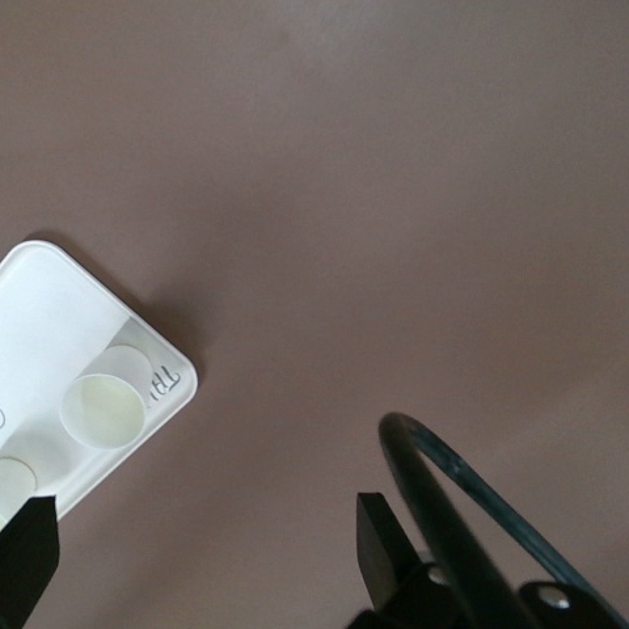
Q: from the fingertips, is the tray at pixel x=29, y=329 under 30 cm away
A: No
